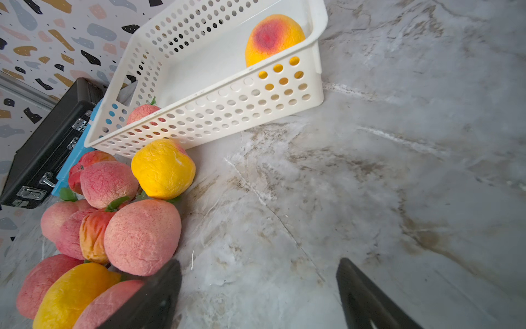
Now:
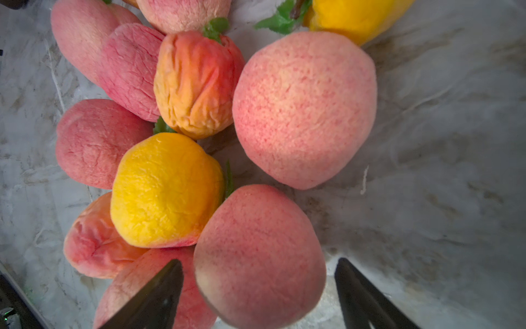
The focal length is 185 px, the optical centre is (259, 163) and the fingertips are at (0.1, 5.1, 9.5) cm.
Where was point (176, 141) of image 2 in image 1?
[85, 266]
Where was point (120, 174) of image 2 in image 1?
[45, 296]
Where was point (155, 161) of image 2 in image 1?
[65, 281]
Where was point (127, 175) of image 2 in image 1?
[48, 293]
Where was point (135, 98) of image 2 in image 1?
[72, 248]
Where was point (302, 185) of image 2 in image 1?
[146, 273]
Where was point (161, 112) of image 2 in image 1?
[82, 253]
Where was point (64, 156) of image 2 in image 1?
[21, 297]
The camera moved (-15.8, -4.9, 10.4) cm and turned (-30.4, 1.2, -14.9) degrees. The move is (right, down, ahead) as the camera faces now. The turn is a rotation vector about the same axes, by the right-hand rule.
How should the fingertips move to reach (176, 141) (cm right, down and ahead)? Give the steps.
Match in image 1: (85, 266)
Lens distortion: small
With the camera's turn undone = (85, 266) rotated by (30.4, -1.2, 14.9) degrees = (84, 117)
Disparity in x = 84 - 176 = -92 px
Pixels from centre = 84 - 259 = -175 px
Depth = (focal length × move right - pixels from centre × move ahead) / disparity = (185 × (-15.8) - (-175) × 10.4) / (-92) = (-2923 - (-1820)) / (-92) = -1103 / (-92) = 12.0 cm
Right of the camera = (x - centre x) × depth / focal length = (176 - 259) × 12.0 / 185 = -5.4 cm
Down from the camera = (y - centre y) × depth / focal length = (141 - 163) × 12.0 / 185 = -1.4 cm
From the fingertips = (right, down, depth) - fingertips = (-5.4, -1.4, 12.0) - (0.1, 5.1, 9.5) = (-5.5, -6.5, 2.5) cm
Between the fingers? no
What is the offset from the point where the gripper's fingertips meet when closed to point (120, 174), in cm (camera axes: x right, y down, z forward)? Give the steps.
Match in image 1: (45, 296)
Lens distortion: small, but non-square pixels can throw off triangulation
Depth ≈ 10.4 cm
Right of the camera = (x - centre x) × depth / focal length = (120 - 259) × 10.4 / 185 = -7.8 cm
Down from the camera = (y - centre y) × depth / focal length = (174 - 163) × 10.4 / 185 = 0.6 cm
From the fingertips = (right, down, depth) - fingertips = (-7.8, 0.6, 10.4) - (0.1, 5.1, 9.5) = (-7.9, -4.5, 0.9) cm
Between the fingers? no
